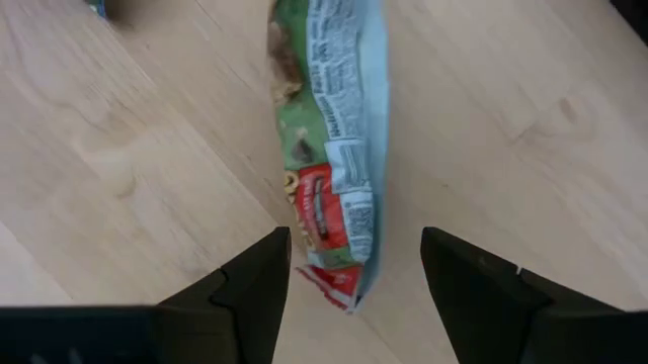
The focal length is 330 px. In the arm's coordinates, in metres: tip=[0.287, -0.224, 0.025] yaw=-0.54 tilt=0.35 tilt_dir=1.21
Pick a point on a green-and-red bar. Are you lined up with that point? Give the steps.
Green-and-red bar: at (329, 152)
Spot straight below the gripper: (356, 239)
Offset right in the picture: about -0.009 m
Offset up in the picture: about 0.028 m
Picture right, in the arm's axes = (cos(yaw), sin(yaw)) = (cos(-0.54), sin(-0.54)) = (0.858, -0.514)
Picture up, in the arm's axes = (-sin(yaw), cos(yaw)) = (0.514, 0.858)
Move = offset right * picture right + offset up * picture up = -0.009 * (0.858, -0.514) + 0.028 * (0.514, 0.858) = (0.007, 0.029) m
Target = tip + move = (0.287, -0.224) + (0.007, 0.029) = (0.294, -0.195) m
Distance to move = sqrt(0.007^2 + 0.029^2) = 0.030 m
Lined up (within 0.02 m)? 0.030 >= 0.02, so no
